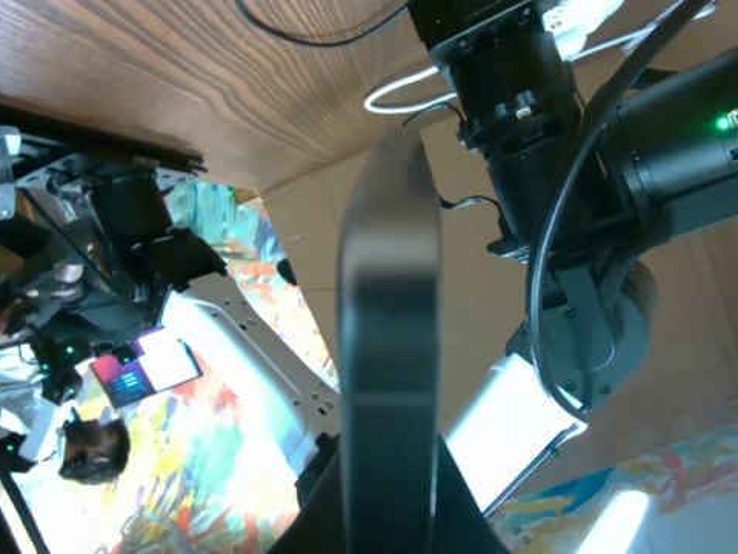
Operator: Which is nearer to us in this shot, the point at (611, 242) or the point at (283, 283)? Tell me briefly.
Robot: The point at (611, 242), it seems.
Operator: is the point at (675, 390) further away than 0.66 meters from cam
Robot: yes
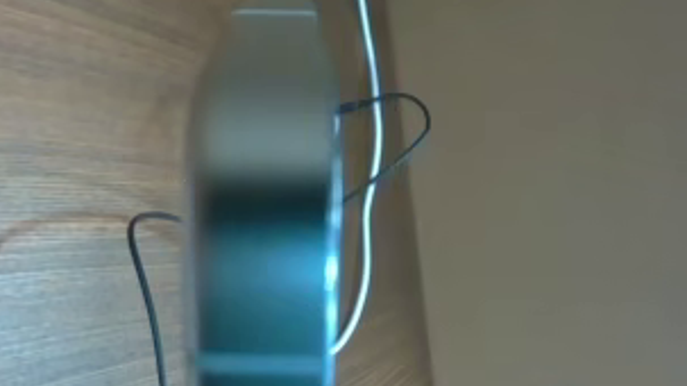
Operator: Which is nearer to us in this shot, the point at (425, 312) or the point at (128, 246)? Tell me briefly.
Robot: The point at (128, 246), it seems.
Operator: is the point at (447, 314) further away than 0.8 meters from cam
Robot: yes
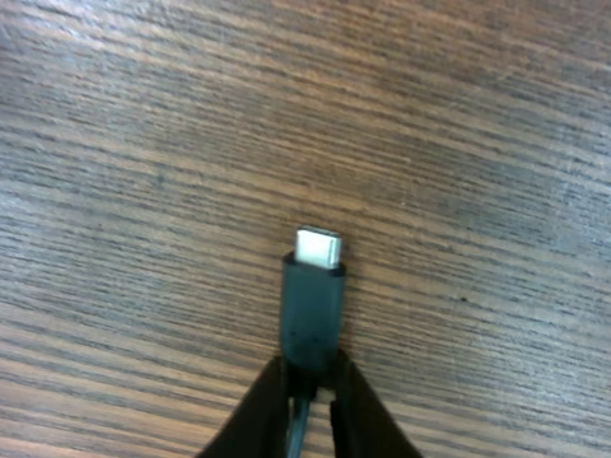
Operator: is the point at (513, 244) further away than 0.15 meters from cam
Robot: no
